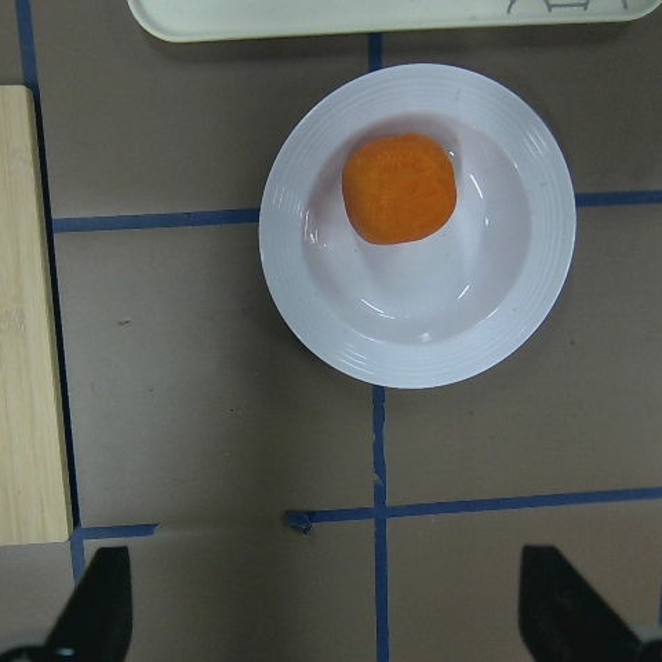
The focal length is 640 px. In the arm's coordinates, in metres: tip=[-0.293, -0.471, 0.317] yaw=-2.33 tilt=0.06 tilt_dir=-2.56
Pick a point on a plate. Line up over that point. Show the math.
Plate: at (429, 311)
Where the gripper would land: (263, 355)
Gap right in the picture ~ 0.123 m
Gap up in the picture ~ 0.031 m
Picture right, in the arm's axes = (cos(yaw), sin(yaw)) = (cos(-2.33), sin(-2.33)) = (-0.688, -0.725)
Picture up, in the arm's axes = (-sin(yaw), cos(yaw)) = (0.725, -0.688)
Move = gap right * picture right + gap up * picture up = 0.123 * (-0.688, -0.725) + 0.031 * (0.725, -0.688) = (-0.062, -0.111) m
Goal = tip + move = (-0.293, -0.471) + (-0.062, -0.111) = (-0.355, -0.582) m
Length of the move = sqrt((-0.062)**2 + (-0.111)**2) = 0.127 m
Already lined up (within 0.02 m)? 0.127 >= 0.02, so no
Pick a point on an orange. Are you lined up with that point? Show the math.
Orange: at (399, 185)
Where the gripper would land: (263, 355)
Gap right in the picture ~ 0.084 m
Gap up in the picture ~ 0.117 m
Picture right, in the arm's axes = (cos(yaw), sin(yaw)) = (cos(-2.33), sin(-2.33)) = (-0.688, -0.725)
Picture up, in the arm's axes = (-sin(yaw), cos(yaw)) = (0.725, -0.688)
Move = gap right * picture right + gap up * picture up = 0.084 * (-0.688, -0.725) + 0.117 * (0.725, -0.688) = (0.027, -0.141) m
Goal = tip + move = (-0.293, -0.471) + (0.027, -0.141) = (-0.266, -0.612) m
Length of the move = sqrt(0.027**2 + (-0.141)**2) = 0.144 m
Lined up (within 0.02 m)? 0.144 >= 0.02, so no
